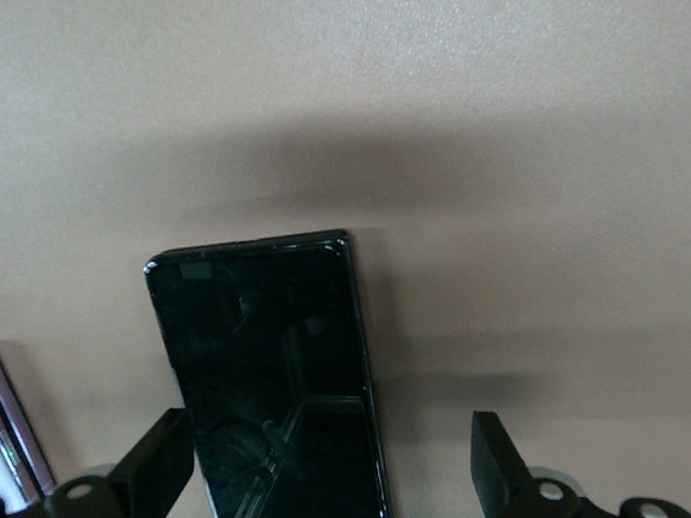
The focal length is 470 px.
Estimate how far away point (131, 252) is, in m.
0.166
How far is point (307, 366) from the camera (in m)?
0.159
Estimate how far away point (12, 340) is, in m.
0.183
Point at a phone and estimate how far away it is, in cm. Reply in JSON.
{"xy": [260, 317], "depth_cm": 15.5}
